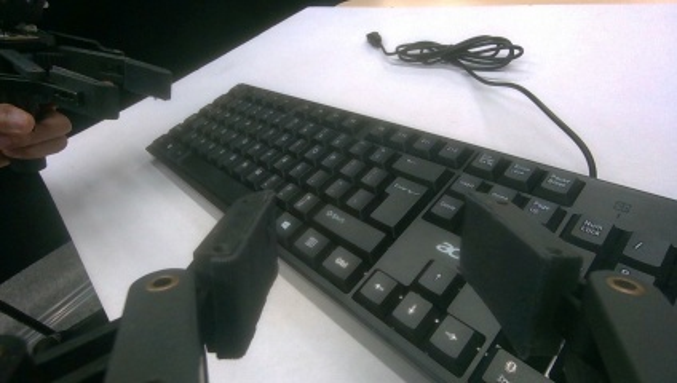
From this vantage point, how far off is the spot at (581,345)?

approx. 62 mm

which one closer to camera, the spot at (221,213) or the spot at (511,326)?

the spot at (511,326)

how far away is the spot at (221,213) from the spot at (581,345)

approx. 243 mm

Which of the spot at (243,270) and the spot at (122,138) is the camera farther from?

the spot at (122,138)

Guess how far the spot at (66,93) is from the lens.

approx. 224 mm

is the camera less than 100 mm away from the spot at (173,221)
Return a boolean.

false

